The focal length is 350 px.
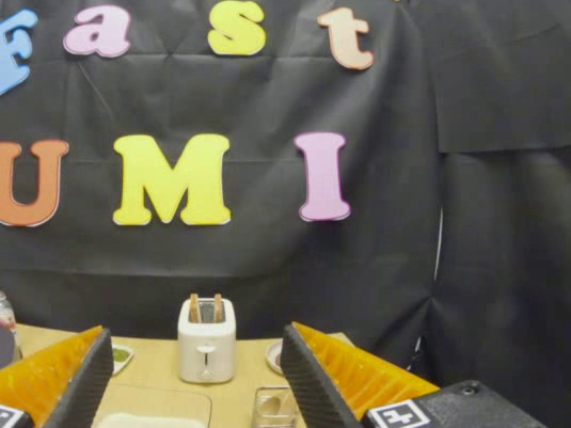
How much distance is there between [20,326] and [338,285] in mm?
1024

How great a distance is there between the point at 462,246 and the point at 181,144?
1034 mm

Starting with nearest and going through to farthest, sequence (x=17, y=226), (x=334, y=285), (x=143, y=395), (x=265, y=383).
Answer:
(x=143, y=395)
(x=265, y=383)
(x=17, y=226)
(x=334, y=285)

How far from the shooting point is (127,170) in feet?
3.10

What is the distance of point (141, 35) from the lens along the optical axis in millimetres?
943

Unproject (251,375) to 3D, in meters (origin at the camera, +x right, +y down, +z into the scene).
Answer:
(-0.056, 0.428, 0.726)

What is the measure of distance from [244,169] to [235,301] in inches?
18.26

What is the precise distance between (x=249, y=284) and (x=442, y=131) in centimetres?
97.1

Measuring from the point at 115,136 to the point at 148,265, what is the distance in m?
0.47

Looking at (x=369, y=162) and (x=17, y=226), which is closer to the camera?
(x=17, y=226)

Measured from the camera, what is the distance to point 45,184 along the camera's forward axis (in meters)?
0.84

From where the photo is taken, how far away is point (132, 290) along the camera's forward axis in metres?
0.93

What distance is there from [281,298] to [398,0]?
1573 millimetres

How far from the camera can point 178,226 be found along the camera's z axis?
0.98m

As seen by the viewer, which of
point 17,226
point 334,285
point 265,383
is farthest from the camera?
point 334,285

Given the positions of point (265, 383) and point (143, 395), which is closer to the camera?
point (143, 395)

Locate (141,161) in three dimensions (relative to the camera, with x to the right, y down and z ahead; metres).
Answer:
(-0.430, -0.181, 0.960)

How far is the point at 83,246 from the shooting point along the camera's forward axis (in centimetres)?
88.8

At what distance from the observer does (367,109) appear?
3.780ft

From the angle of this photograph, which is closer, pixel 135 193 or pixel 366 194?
pixel 135 193

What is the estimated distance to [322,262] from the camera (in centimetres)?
109.4

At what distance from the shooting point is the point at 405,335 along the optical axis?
117.8cm

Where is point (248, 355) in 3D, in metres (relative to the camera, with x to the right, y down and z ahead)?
(-0.076, 0.418, 0.823)
